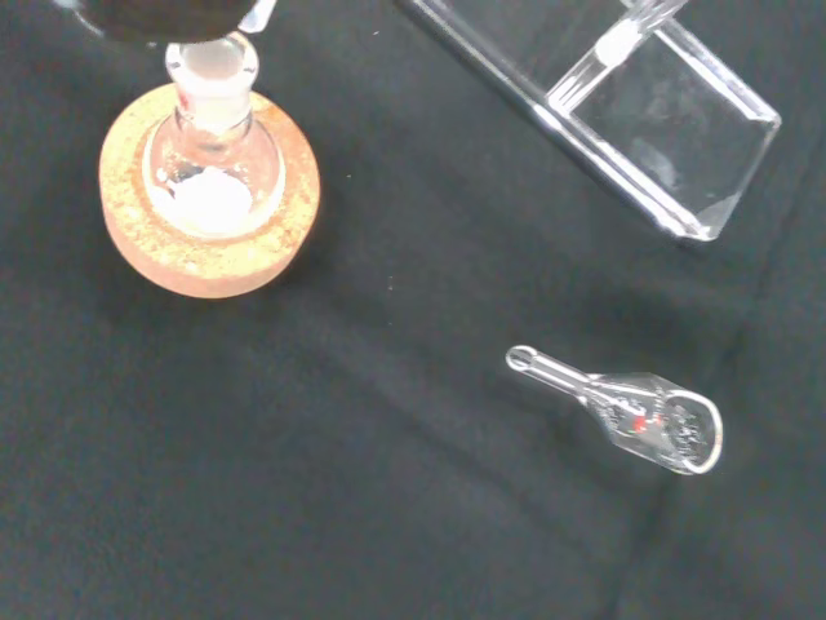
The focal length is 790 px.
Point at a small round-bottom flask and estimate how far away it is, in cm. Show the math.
Location: (213, 162)
Endpoints: (145, 151), (267, 130)
Size in the image = √((267 − 145)² + (151 − 130)²) = 124 px
Real size ≈ 4.4 cm
Depth = focal length × real size ÷ size in the image = 790 × 4.4 ÷ 124 = 28.0 cm
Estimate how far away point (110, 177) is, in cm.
28.1
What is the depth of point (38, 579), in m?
0.270
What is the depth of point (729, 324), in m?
0.397
